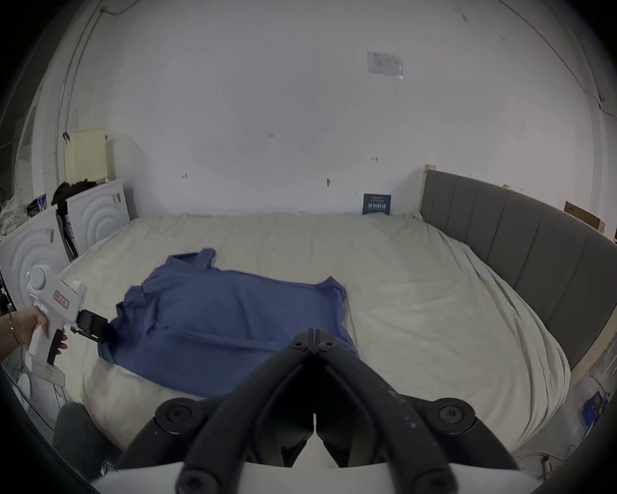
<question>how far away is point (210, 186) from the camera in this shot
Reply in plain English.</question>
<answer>The camera is 45.7 inches from point (210, 186).</answer>
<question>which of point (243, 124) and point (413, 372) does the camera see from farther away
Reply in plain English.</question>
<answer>The more distant is point (243, 124).</answer>
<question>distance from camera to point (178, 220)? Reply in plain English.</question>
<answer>40.3 inches or so.</answer>
